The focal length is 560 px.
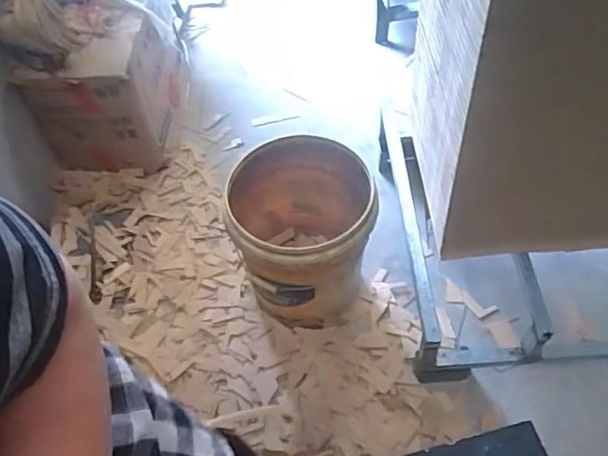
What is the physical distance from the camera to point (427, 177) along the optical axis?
1260 mm

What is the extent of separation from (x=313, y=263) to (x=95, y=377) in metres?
0.817

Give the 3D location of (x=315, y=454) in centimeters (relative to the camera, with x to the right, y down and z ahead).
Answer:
(2.3, 46.6, 115.7)

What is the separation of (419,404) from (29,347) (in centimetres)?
113.0

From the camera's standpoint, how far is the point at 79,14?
1.521 metres

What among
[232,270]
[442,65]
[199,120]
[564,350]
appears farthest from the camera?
[199,120]

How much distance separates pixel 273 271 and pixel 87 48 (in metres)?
0.762

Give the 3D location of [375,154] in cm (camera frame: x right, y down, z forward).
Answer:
(22.4, -23.0, 176.7)

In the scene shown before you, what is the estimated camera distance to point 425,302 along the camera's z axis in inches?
45.62

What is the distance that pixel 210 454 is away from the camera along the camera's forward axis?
590 mm

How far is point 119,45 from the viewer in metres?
1.445

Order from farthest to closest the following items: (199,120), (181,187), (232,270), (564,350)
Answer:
(199,120)
(181,187)
(232,270)
(564,350)

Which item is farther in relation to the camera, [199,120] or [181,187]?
[199,120]

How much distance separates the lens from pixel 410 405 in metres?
1.237

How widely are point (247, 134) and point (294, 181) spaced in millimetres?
534

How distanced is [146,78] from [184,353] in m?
0.746

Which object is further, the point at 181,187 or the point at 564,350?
the point at 181,187

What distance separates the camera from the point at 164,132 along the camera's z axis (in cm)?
169.3

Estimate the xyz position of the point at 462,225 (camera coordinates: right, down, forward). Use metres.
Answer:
(0.325, -0.005, 1.153)

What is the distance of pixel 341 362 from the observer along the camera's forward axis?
51.44 inches

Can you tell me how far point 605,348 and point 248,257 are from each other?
0.824 m

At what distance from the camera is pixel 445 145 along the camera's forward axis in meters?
1.111

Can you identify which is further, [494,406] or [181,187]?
[181,187]
